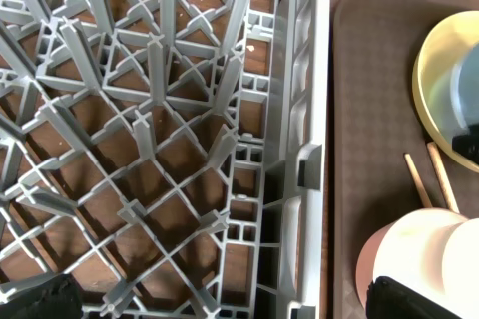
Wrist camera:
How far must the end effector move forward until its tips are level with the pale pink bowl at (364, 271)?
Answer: The axial distance from the jaws to the pale pink bowl at (364, 271) is 13.6 cm.
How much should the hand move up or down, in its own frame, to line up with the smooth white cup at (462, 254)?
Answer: The up/down move of the end effector in its own frame that lines it up with the smooth white cup at (462, 254) is 6.4 cm down.
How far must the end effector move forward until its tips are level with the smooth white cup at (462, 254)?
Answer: The axial distance from the jaws to the smooth white cup at (462, 254) is 9.6 cm.
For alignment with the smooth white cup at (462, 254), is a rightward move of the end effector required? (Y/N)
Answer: Y
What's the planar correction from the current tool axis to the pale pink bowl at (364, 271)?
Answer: The in-plane displacement from the gripper axis to the pale pink bowl at (364, 271) amounts to 12.0 cm to the right and 11.3 cm down.
